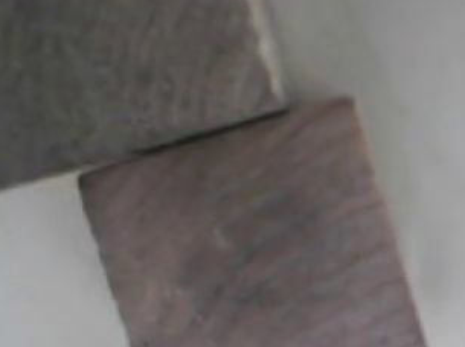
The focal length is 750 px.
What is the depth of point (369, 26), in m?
0.14
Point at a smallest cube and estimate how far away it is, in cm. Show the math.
Location: (256, 273)
Edge pixels: (120, 315), (393, 230)
Apparent size = √((393 - 120)² + (315 - 230)²) = 286 px
Real size ≈ 3.8 cm
Distance = focal length × real size / apparent size = 750 × 3.8 / 286 = 10.0 cm
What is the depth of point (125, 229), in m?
0.10
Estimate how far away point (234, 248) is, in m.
0.10
